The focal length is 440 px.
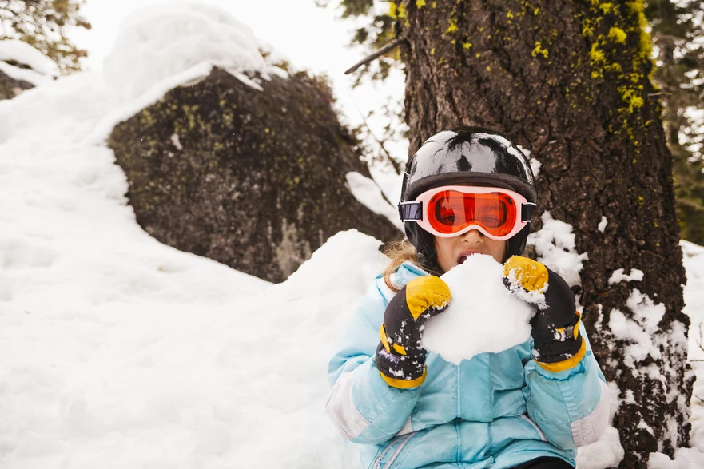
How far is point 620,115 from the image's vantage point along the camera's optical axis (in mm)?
2584

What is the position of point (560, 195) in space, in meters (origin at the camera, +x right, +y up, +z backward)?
(1.23, 0.23, -2.61)

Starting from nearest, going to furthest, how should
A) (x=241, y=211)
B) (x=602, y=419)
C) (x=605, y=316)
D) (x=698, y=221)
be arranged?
(x=602, y=419)
(x=605, y=316)
(x=241, y=211)
(x=698, y=221)

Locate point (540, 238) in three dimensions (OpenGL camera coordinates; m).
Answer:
(1.13, -0.02, -2.64)

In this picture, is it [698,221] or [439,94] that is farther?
[698,221]

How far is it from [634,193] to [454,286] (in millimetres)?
1599

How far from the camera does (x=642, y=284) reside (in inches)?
99.2

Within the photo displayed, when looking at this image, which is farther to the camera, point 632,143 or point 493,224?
point 632,143

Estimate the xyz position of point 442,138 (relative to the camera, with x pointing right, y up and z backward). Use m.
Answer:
(0.44, 0.47, -2.17)

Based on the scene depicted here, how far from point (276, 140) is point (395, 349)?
206 inches

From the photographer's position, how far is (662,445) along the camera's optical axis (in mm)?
2451

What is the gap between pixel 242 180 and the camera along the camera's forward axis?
612cm

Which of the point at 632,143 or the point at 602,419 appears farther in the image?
the point at 632,143

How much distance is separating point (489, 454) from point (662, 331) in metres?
1.44

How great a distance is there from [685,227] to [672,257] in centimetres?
1286

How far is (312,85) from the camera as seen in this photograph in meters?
7.63

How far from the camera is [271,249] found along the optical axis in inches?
235

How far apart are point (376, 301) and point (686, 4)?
11753mm

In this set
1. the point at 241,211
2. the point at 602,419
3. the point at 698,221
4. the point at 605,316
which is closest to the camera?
the point at 602,419

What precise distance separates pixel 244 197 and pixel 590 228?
4.57 m

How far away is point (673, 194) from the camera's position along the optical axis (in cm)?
264

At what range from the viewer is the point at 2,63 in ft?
36.0

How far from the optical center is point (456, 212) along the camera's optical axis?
2017 mm
